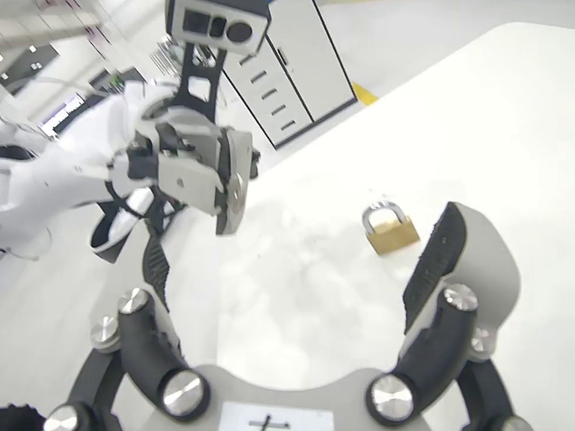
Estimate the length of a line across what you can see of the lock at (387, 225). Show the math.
Physical span ≈ 4.2 cm
Edge pixels: (365, 236), (407, 216)
Span in the image = √((407 − 365)² + (236 − 216)²) = 47 px
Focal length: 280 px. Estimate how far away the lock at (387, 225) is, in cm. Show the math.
Distance from the camera = focal length × physical span ÷ span in the image = 280 × 4.2 ÷ 47 = 25.0 cm
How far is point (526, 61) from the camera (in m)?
0.353
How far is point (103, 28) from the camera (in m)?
5.735
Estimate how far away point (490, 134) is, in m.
0.309
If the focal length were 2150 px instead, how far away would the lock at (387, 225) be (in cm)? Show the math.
Distance from the camera = focal length × physical span ÷ span in the image = 2150 × 4.2 ÷ 47 = 192.1 cm
